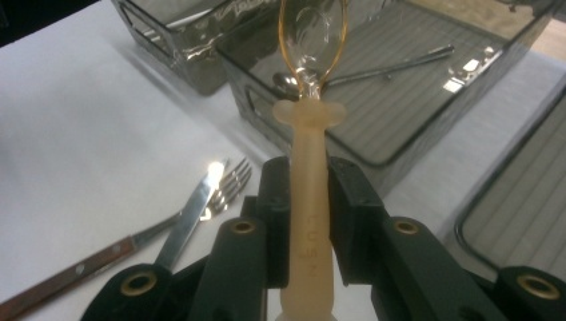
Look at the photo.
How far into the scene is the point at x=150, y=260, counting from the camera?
~213 millimeters

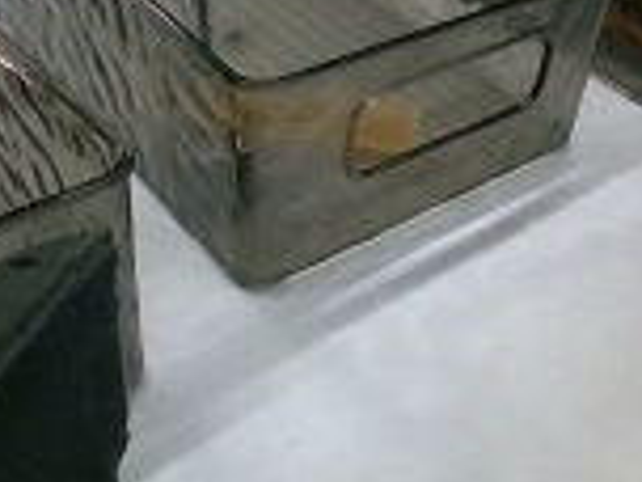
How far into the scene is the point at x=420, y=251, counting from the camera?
~302 millimeters

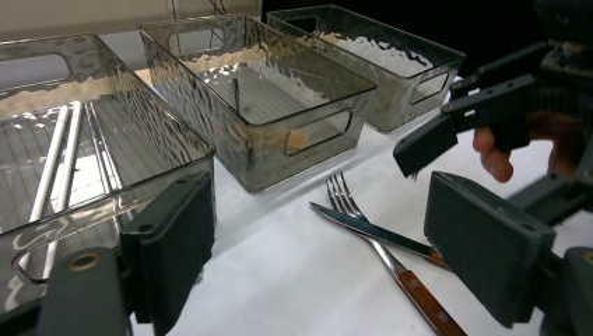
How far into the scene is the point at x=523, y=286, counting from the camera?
~64 millimeters

